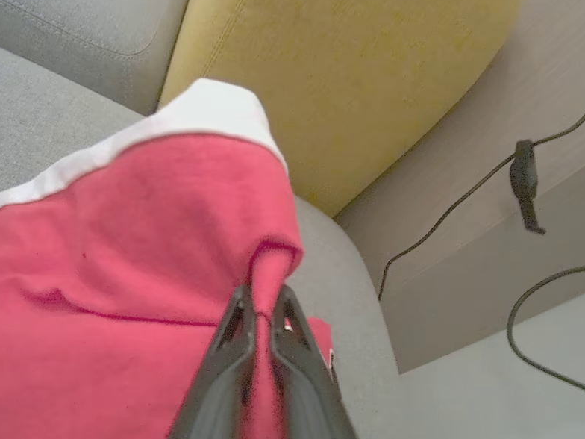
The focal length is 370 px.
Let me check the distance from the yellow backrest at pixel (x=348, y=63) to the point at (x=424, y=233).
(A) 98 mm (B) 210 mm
B
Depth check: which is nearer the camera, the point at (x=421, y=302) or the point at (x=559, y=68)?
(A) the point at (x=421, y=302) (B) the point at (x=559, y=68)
B
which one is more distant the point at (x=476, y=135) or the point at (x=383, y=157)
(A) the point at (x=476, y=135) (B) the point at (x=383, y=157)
B
